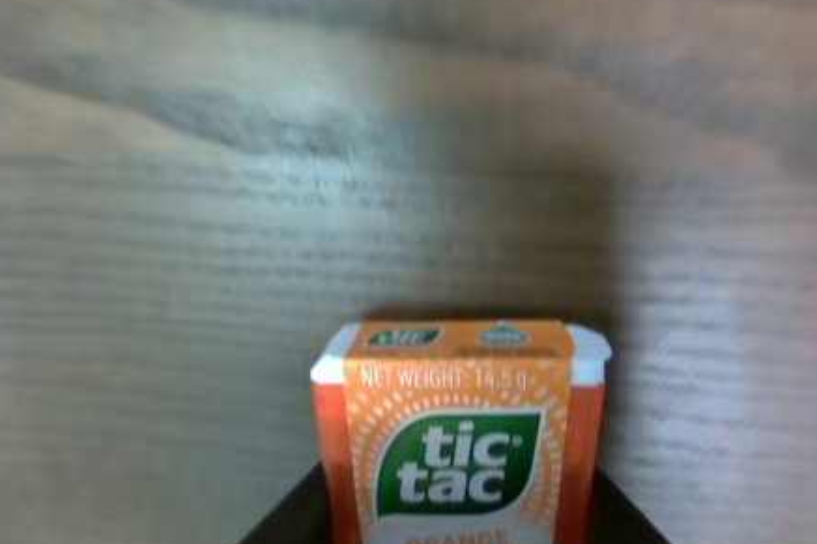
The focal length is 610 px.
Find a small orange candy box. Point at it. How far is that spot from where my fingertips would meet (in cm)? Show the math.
Where the fingertips would meet: at (449, 504), depth ~ 9.6 cm
Small orange candy box: at (457, 400), depth ~ 7.6 cm
Forward = object depth - fingertip depth = 7.6 - 9.6 = -2.0 cm
Right of the fingertips ~ 0.1 cm
Down from the fingertips ~ -2.1 cm
Total distance = sqrt(forward**2 + right**2 + down**2) = sqrt((-2.0)**2 + 0.1**2 + (-2.1)**2) = 2.9 cm
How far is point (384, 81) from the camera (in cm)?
9.1
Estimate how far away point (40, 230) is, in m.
0.099
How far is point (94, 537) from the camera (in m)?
0.112
